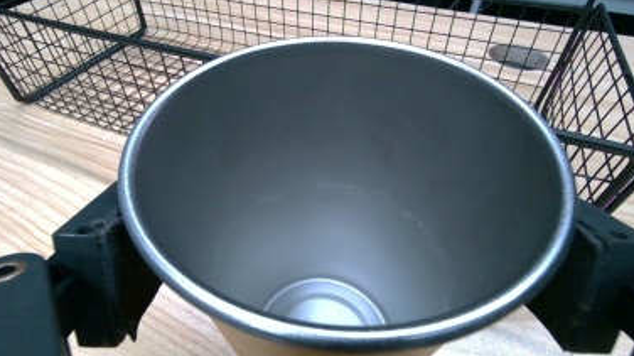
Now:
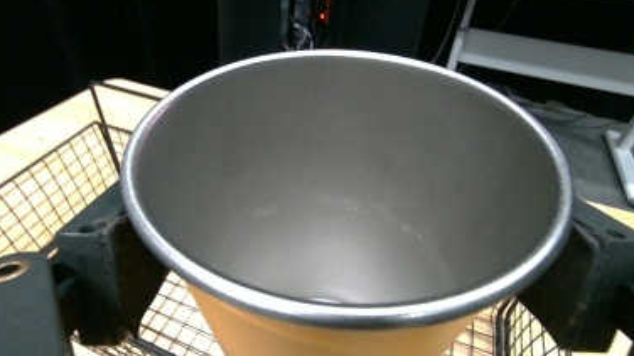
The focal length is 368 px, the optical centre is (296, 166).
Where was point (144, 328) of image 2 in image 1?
hidden
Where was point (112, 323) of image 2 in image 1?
on the gripper
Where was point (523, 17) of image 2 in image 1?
out of view
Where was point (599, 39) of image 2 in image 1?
out of view
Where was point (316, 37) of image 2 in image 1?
out of view
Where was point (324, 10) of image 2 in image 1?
out of view
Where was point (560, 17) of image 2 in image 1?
out of view
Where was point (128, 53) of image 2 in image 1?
out of view
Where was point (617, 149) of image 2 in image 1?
out of view
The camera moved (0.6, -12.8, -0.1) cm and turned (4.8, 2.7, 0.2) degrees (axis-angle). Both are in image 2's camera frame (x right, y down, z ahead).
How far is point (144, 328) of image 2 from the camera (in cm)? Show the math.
Match in image 1: hidden, so can't triangulate
Depth ~ 26.3 cm
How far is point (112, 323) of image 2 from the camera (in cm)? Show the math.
Match in image 1: it moves with the camera, so can't triangulate
Depth ~ 6.8 cm
